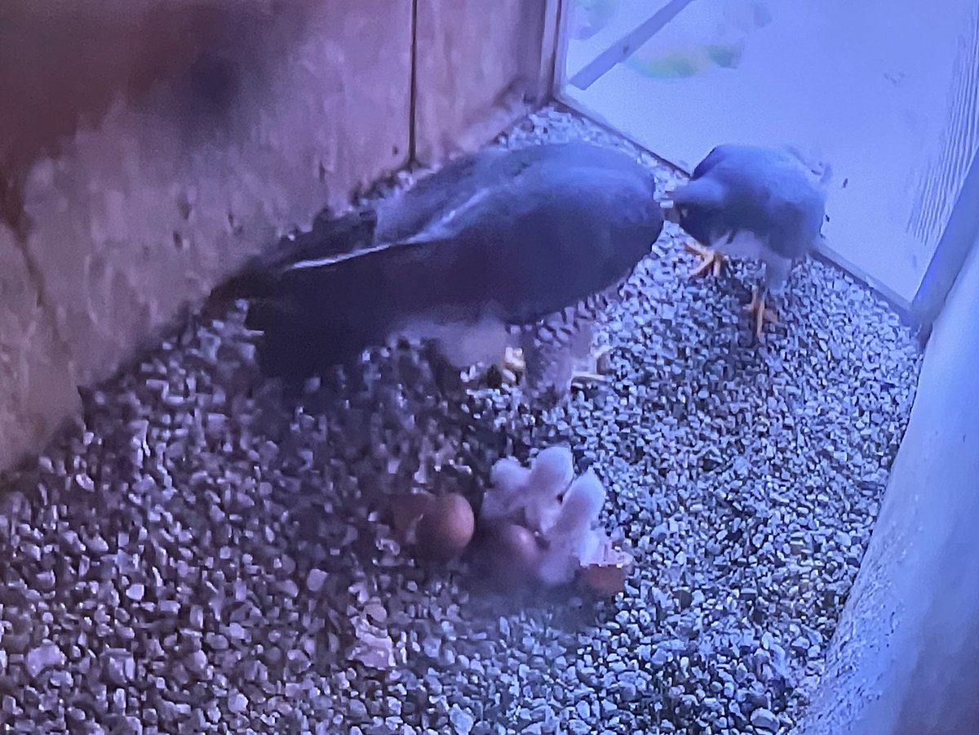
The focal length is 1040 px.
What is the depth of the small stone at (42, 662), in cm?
90.4
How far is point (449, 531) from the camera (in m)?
0.919
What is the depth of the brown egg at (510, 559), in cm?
92.1
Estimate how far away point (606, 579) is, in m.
0.934
